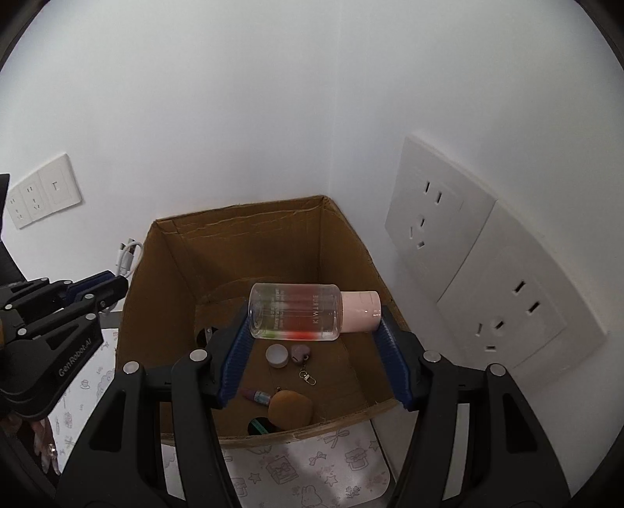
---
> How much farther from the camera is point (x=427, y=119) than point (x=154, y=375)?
About 6.7 cm
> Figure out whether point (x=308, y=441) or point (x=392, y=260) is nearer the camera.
Point (x=392, y=260)
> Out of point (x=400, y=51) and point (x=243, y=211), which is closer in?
Point (x=400, y=51)
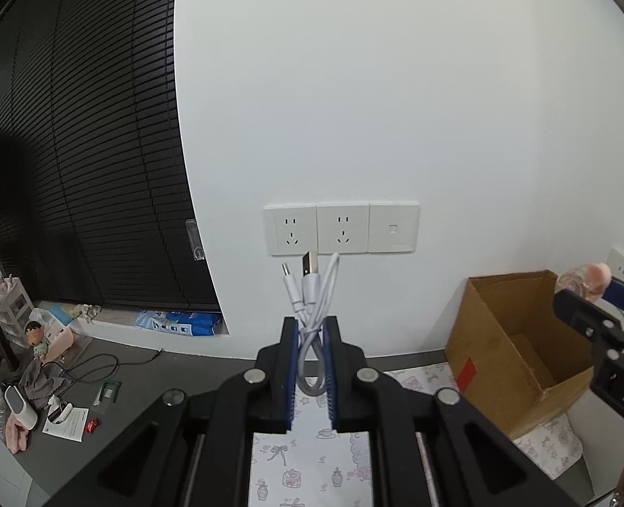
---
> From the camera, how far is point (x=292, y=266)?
About 46.3 cm
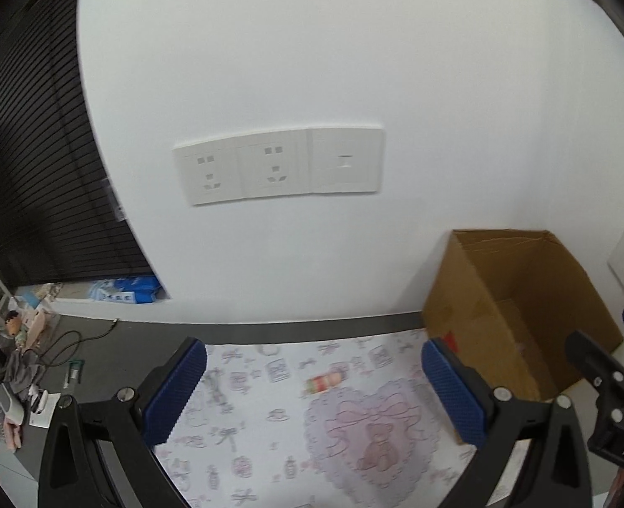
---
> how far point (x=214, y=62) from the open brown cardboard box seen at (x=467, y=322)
About 45.7 cm
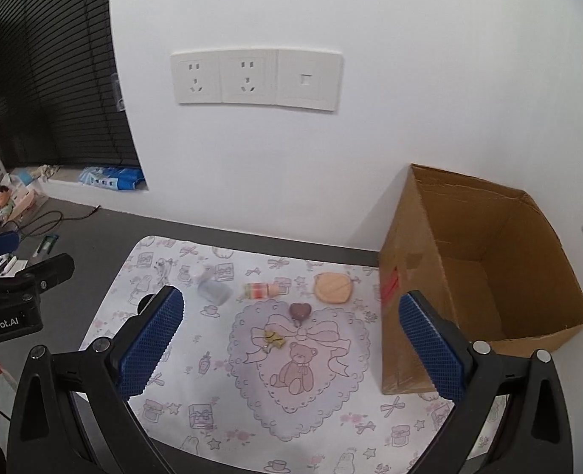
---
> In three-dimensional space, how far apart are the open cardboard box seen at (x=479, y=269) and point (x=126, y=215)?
About 86.3 cm
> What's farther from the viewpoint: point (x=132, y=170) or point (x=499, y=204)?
Point (x=132, y=170)
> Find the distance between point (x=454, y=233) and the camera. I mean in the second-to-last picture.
About 35.4 cm
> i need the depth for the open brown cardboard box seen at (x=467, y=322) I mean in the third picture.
About 30.9 cm
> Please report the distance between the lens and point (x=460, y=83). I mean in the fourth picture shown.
About 26.0 cm
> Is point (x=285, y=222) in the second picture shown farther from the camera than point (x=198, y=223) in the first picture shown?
Yes
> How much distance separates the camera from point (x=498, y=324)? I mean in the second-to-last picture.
About 23.5 cm
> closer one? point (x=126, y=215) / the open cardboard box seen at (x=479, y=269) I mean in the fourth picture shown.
The open cardboard box seen at (x=479, y=269)
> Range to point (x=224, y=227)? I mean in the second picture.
About 43.1 cm
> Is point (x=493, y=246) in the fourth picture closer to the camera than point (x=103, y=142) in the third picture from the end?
No
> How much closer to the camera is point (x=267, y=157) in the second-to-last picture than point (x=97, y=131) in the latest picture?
17.9 cm
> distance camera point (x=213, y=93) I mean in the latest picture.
About 33.6 cm
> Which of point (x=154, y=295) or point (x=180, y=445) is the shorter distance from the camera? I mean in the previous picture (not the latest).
Point (x=180, y=445)
